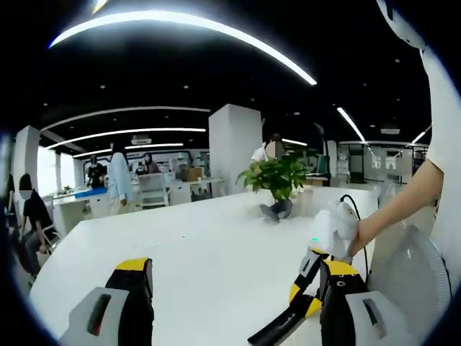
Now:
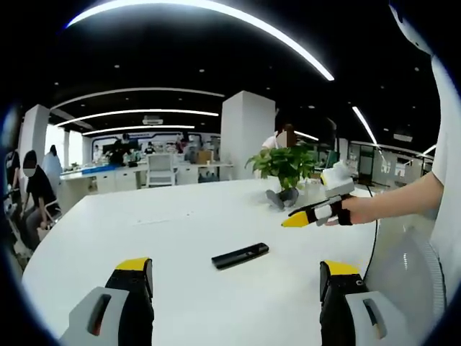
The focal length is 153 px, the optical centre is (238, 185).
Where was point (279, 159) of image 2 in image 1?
[270, 172]
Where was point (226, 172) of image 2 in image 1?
[218, 188]
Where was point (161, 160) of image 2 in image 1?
[153, 180]
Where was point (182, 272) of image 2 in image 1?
[185, 293]
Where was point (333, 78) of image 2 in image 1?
[315, 83]
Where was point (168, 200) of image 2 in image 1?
[164, 221]
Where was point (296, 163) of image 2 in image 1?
[287, 175]
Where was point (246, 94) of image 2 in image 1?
[231, 107]
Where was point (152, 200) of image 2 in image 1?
[147, 222]
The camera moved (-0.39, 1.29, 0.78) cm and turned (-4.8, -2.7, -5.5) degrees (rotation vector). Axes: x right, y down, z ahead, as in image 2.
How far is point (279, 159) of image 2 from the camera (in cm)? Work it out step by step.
In image 1: (270, 172)
Lens distortion: small
Corrected for the turn = (270, 172) rotated by (4.8, 2.7, 5.5) degrees = (280, 162)
Disparity in y = 162 - 159 = 3 px, too small to triangulate
Estimated depth ~ 74.9 cm
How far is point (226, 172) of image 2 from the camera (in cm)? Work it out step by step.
In image 1: (218, 188)
Lens distortion: small
Corrected for the turn = (218, 188) rotated by (4.8, 2.7, 5.5) degrees = (226, 174)
Disparity in y = 174 - 172 = 2 px, too small to triangulate
Estimated depth ~ 336.6 cm
